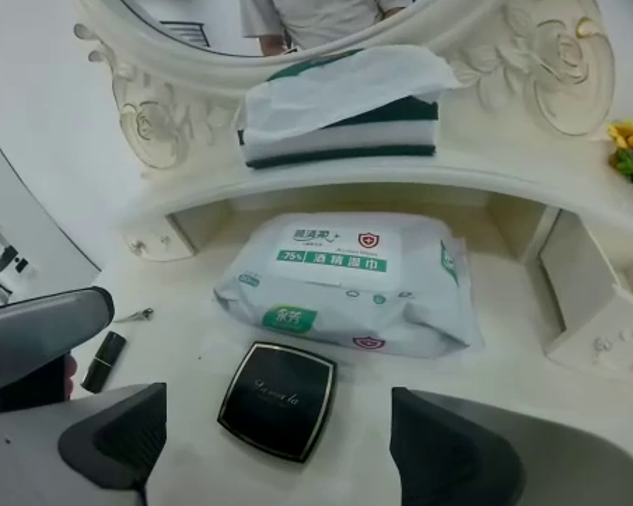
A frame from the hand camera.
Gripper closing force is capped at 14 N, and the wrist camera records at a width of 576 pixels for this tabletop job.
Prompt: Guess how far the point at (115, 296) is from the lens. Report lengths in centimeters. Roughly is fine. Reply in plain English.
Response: In camera coordinates, the point at (115, 296) has a depth of 23 centimeters.

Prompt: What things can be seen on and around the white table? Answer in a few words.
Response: Wipes pack, black compact, tissue pack, black tube, mirror, yellow flowers

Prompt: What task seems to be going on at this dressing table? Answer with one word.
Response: Tidying

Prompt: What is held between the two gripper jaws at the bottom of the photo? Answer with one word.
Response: Nothing

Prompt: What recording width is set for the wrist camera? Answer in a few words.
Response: 576 pixels

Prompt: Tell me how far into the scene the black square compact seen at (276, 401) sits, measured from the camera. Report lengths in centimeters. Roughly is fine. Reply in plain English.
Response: From the viewpoint of this photo, the black square compact seen at (276, 401) is 10 centimeters away.

